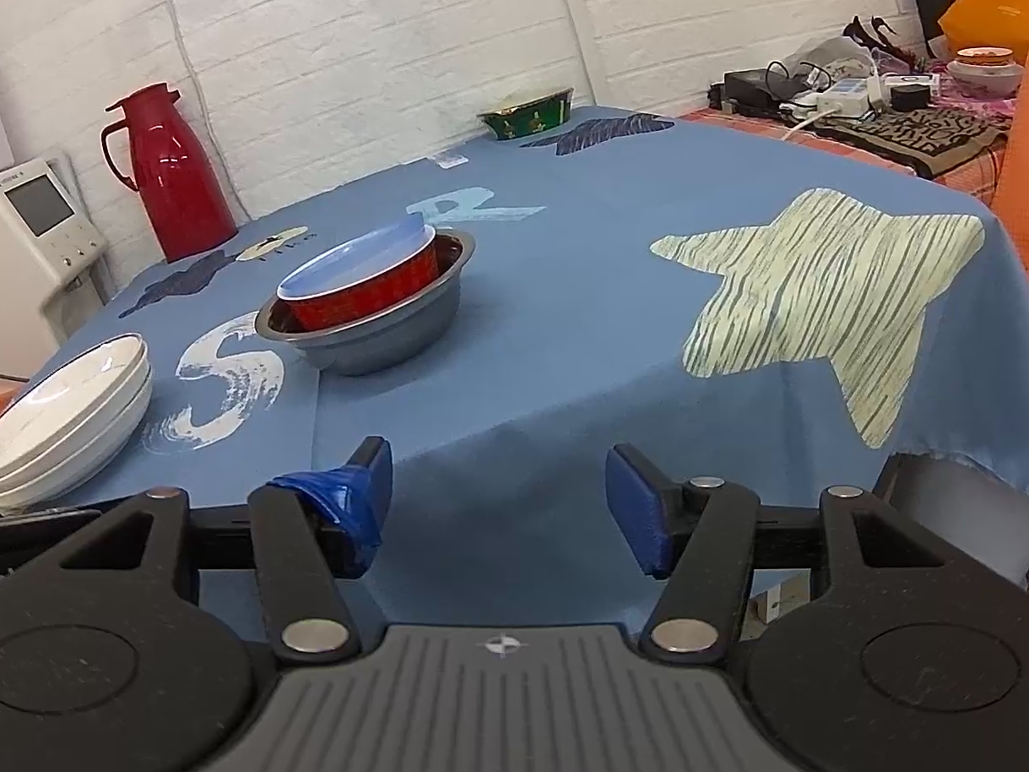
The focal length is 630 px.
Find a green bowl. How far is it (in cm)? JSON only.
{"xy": [536, 115], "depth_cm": 95.1}
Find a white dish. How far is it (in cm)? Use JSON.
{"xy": [85, 462], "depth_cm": 31.3}
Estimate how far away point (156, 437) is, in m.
0.367
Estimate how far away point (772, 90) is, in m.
0.984
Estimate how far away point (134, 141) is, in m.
0.887
